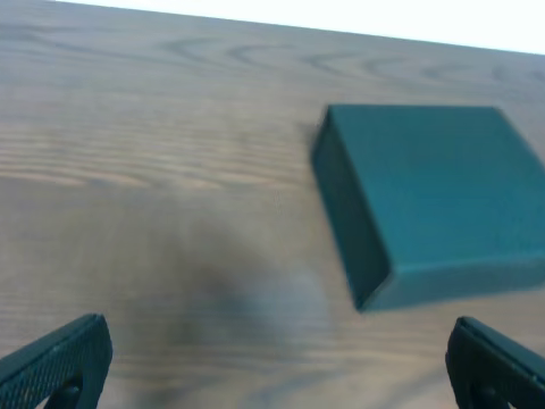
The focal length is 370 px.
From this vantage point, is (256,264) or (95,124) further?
(95,124)

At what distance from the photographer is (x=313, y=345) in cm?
29.6

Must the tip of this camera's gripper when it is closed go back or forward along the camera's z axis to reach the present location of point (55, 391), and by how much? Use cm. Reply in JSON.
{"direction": "back", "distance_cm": 1.9}

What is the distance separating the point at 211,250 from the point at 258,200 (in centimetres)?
7.4

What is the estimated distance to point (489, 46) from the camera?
0.683 m

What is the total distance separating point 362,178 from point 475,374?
22.8cm

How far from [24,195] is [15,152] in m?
0.059

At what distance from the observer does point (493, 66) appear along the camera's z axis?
2.082 ft

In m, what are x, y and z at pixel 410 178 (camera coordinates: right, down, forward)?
(0.116, -0.021, 0.309)

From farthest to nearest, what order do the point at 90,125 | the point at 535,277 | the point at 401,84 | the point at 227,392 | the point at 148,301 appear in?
the point at 401,84
the point at 90,125
the point at 535,277
the point at 148,301
the point at 227,392

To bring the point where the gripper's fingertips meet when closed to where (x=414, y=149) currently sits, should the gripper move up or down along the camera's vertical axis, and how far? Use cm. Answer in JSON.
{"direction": "up", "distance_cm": 8.4}

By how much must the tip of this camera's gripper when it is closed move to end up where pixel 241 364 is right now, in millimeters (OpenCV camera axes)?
(-24, 88, 185)

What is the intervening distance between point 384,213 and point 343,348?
11.5cm

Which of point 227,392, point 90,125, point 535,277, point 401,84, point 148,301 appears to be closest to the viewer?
point 227,392

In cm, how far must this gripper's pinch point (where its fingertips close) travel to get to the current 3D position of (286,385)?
20.8

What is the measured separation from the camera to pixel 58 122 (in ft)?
1.307

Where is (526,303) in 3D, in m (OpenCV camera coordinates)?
(0.246, 0.096, 0.351)

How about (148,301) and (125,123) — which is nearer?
(148,301)

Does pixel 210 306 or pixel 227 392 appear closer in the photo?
pixel 227 392

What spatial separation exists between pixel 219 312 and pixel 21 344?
0.471 ft

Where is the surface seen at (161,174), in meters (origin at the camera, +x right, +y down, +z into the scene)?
(-0.113, -0.031, 0.378)

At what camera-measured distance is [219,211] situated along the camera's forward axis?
360mm

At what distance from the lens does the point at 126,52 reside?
1.616ft

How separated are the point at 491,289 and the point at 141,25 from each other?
55.7cm

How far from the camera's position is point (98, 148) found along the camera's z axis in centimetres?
38.5

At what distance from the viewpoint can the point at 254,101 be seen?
47.1 centimetres

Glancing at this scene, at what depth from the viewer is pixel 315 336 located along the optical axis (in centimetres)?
30.1
